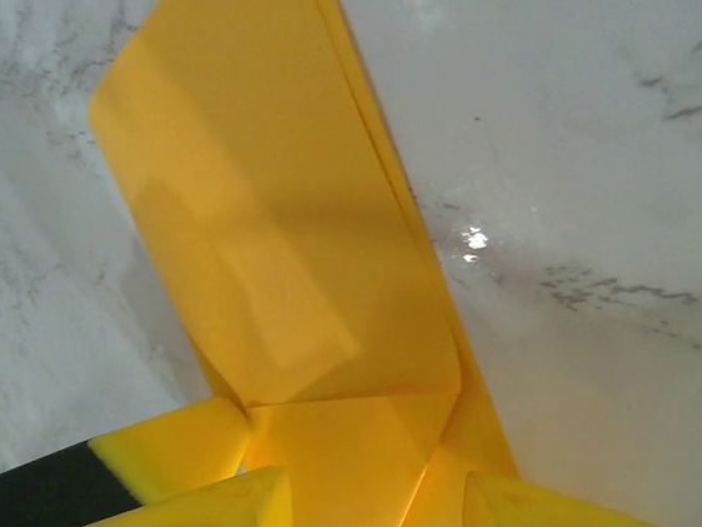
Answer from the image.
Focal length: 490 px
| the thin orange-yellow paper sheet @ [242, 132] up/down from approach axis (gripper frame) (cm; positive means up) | 6.1 |
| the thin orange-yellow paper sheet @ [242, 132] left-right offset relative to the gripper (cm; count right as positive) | -3.2 |
